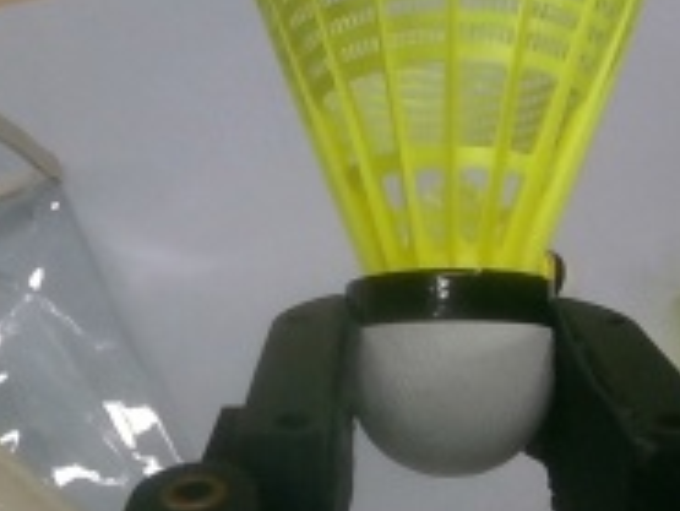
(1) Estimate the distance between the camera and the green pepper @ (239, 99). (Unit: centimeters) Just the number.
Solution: Can't see any green pepper.
(2) Is the yellow shuttlecock @ (457, 112) out past 4 cm from the camera?
Solution: Yes.
